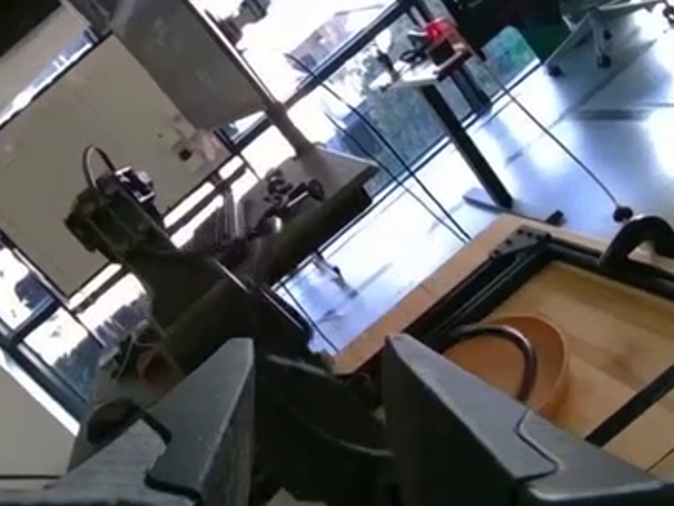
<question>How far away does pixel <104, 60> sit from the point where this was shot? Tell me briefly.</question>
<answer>315cm, roughly.</answer>
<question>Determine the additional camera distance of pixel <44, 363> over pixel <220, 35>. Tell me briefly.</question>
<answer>Pixel <44, 363> sits 247cm further back.</answer>
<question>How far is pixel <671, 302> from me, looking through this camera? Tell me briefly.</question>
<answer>It's about 62cm away.</answer>
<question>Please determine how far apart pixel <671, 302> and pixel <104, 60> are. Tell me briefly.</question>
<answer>It comes to 315cm.</answer>
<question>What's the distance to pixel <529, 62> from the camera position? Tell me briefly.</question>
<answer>Depth: 381cm.</answer>
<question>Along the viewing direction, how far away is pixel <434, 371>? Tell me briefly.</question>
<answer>The camera is 9cm from pixel <434, 371>.</answer>
